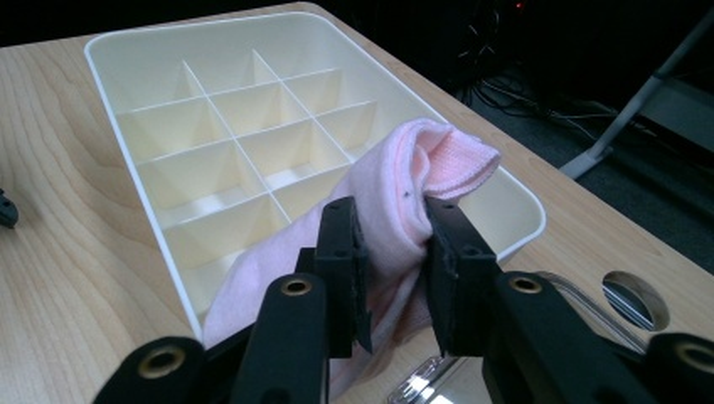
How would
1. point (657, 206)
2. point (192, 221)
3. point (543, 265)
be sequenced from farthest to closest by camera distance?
point (657, 206)
point (543, 265)
point (192, 221)

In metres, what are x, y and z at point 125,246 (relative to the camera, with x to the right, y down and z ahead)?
(-0.156, 0.030, 0.245)

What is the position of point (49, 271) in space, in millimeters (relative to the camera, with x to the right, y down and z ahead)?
(-191, 44, 226)

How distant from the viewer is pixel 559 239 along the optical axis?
1.017ft

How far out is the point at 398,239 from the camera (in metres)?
0.087

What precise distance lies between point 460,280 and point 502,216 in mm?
187

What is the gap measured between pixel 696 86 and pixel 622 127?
22.3 cm

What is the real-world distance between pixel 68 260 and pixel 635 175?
1.869 metres

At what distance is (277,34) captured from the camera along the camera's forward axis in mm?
341

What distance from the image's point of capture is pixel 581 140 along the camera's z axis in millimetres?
1616

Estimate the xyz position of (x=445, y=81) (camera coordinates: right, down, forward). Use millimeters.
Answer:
(357, -483, 1469)

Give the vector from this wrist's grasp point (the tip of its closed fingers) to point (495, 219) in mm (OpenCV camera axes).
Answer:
(86, 6, 136)

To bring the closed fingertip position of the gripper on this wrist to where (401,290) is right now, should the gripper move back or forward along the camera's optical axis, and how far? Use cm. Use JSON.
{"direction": "back", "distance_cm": 2.1}

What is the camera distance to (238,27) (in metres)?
0.319

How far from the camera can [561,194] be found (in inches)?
13.72

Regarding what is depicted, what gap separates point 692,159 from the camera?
1.613m

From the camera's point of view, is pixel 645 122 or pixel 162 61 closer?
pixel 162 61

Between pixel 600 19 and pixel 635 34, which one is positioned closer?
pixel 600 19

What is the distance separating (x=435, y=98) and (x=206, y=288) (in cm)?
31.9

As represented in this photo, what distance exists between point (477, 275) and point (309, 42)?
1.119 feet

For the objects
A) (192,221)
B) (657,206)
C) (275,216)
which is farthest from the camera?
(657,206)

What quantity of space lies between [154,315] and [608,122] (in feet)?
6.726

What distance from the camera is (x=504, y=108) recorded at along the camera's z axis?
5.600 feet

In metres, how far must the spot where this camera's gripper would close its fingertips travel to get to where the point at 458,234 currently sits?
0.035

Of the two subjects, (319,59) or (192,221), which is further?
(319,59)

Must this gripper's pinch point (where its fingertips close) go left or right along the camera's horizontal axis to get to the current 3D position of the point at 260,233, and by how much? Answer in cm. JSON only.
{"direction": "left", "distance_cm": 7.5}

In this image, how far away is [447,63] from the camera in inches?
55.68
